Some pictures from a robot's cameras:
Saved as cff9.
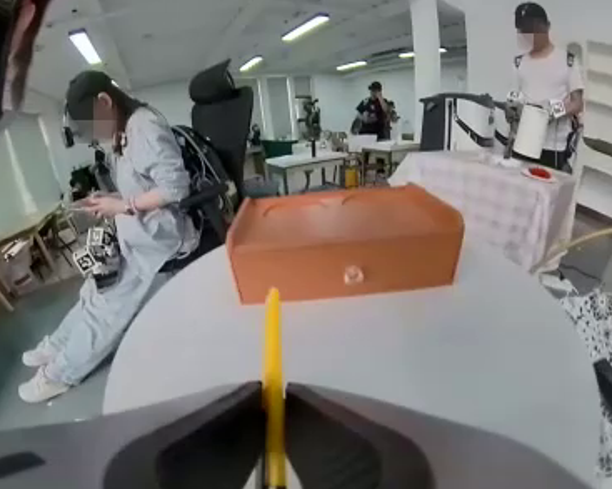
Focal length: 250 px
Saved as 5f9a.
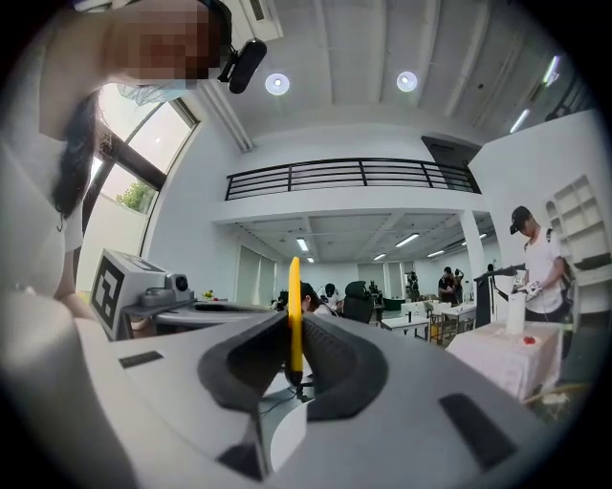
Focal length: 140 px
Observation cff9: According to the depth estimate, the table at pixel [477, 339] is 0.2m from the camera.
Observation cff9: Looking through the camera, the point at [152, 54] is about 3.1m away.
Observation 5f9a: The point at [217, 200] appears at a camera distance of 2.8m.
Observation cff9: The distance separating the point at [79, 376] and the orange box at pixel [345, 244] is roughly 1.2m.
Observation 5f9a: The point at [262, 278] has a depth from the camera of 5.0m.
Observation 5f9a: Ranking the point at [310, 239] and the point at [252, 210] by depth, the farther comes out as the point at [310, 239].
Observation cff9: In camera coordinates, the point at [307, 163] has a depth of 2.1m.
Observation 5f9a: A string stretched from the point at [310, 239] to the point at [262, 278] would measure 2.4m.
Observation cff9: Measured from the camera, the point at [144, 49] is 2.9m away.
